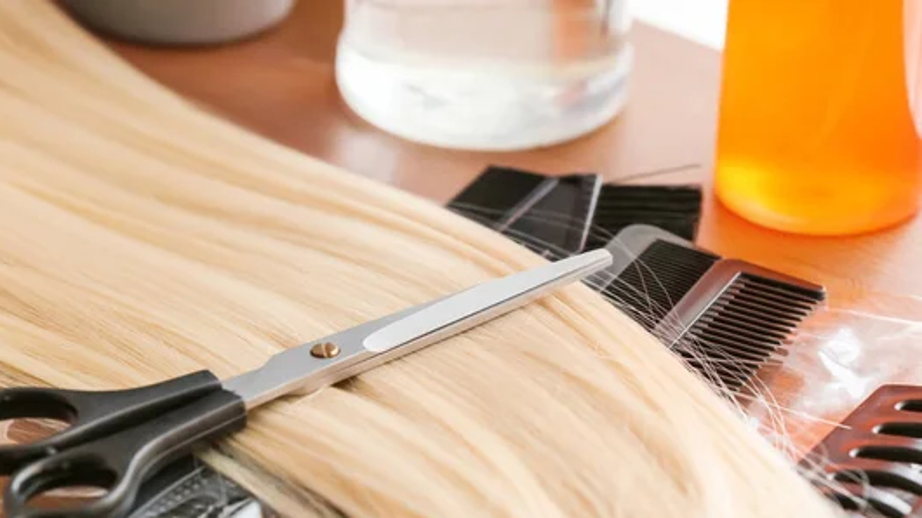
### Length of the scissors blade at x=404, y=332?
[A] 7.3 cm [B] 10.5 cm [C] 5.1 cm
B

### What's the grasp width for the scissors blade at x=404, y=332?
1.1 cm

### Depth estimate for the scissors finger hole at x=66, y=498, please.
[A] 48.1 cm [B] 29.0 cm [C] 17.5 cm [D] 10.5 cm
A

